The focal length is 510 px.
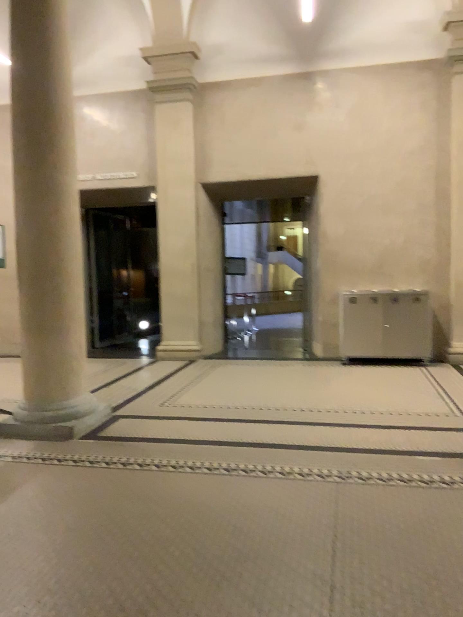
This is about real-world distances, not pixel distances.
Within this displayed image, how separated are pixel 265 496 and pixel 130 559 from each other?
0.93 m

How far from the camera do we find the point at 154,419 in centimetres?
464

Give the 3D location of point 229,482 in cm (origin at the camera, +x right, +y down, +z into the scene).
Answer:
(-1, 115, 327)

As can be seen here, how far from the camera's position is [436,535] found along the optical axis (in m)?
2.55

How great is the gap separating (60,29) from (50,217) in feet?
5.08

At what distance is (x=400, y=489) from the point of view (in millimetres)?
3092

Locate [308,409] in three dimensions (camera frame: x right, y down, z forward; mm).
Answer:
(729, 1008, 4793)

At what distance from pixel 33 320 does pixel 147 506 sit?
2.12m

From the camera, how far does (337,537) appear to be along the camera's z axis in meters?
2.55

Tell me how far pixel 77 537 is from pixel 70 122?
127 inches

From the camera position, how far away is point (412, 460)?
3.55 metres

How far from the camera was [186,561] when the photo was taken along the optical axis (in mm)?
2379

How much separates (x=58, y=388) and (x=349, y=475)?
8.16 feet

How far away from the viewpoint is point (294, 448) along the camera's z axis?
387cm

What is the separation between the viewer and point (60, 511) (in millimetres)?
2900

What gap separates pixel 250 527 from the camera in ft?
8.77

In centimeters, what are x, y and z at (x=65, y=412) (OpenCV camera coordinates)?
(-143, 96, 445)

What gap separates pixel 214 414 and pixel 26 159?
9.10 feet
